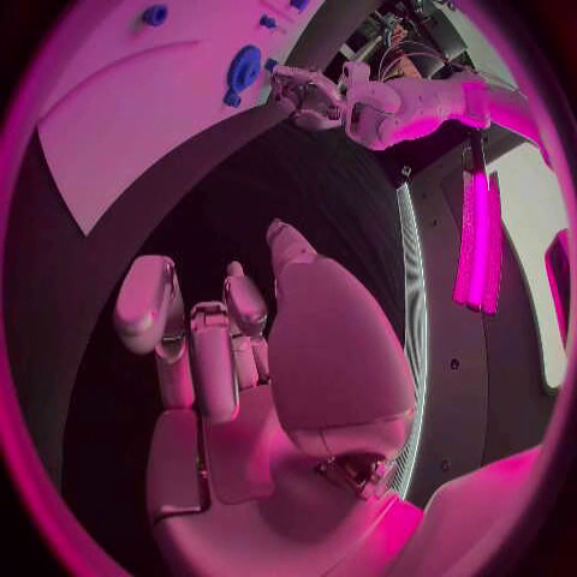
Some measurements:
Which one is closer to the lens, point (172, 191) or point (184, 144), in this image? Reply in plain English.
That's point (184, 144).
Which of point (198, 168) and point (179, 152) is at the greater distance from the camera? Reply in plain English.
Point (198, 168) is farther.
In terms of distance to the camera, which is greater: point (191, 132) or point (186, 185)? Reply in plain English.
Point (186, 185) is more distant.
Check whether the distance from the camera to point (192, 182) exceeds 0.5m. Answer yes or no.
No.
